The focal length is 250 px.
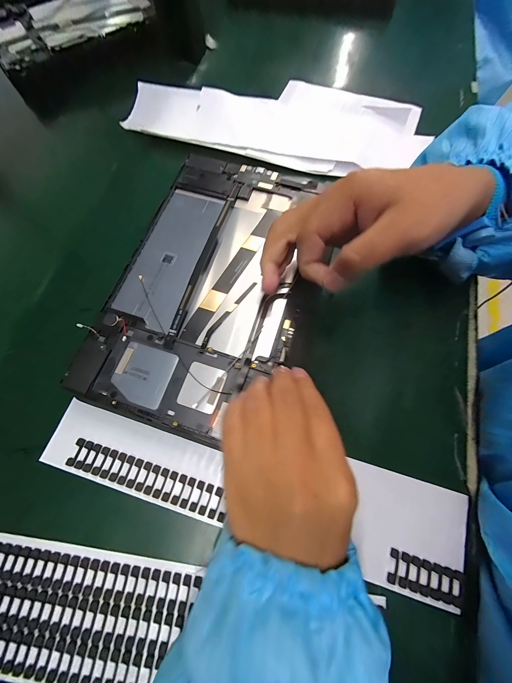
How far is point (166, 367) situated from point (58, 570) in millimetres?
152

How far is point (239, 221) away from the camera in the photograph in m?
0.222

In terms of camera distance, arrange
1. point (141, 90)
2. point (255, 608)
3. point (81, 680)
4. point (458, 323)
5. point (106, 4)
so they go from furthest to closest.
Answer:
point (106, 4) → point (141, 90) → point (458, 323) → point (81, 680) → point (255, 608)

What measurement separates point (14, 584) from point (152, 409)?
0.141m

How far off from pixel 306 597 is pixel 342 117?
1.384 ft

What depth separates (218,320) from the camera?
0.629 feet

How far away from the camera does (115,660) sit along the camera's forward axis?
15.0 cm

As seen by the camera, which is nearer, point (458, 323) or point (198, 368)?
point (198, 368)

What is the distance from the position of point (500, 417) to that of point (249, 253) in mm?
218

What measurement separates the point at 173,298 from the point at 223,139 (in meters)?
0.275

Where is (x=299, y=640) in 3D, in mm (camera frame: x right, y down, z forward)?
(17, 114, 93)

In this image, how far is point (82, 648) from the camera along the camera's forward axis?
5.96 inches

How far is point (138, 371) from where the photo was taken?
7.17 inches

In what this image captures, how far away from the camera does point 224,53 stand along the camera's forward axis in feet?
1.105

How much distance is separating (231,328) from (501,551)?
0.705 feet

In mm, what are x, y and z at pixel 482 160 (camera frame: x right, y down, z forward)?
(138, -110, 150)

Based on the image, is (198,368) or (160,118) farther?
(160,118)

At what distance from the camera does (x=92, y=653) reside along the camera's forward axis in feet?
0.491

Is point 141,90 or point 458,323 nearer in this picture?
point 458,323

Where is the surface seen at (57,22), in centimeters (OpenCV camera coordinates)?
(-26.6, -42.9, 33.1)

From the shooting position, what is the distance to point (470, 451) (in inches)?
7.35

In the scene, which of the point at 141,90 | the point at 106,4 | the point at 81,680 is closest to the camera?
the point at 81,680

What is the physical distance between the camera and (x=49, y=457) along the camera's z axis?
0.609ft
